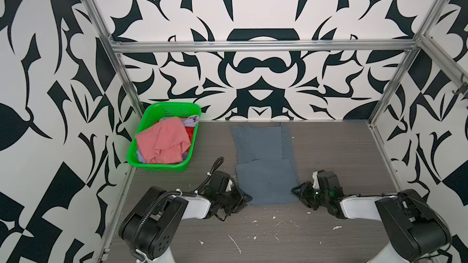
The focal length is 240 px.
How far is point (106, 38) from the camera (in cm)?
91.7
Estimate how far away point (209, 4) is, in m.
0.852
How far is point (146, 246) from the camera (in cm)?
46.2
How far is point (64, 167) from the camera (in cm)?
74.3
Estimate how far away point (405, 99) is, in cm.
103.2
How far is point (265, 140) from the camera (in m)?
1.149
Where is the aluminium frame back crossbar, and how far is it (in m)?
(344, 42), 0.977 m
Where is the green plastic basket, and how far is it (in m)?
(155, 111), 1.175 m
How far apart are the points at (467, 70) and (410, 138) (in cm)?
32.7
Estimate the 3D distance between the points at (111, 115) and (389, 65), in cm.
119.3
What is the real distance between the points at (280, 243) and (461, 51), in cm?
86.9
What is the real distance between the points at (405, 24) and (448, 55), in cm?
19.7
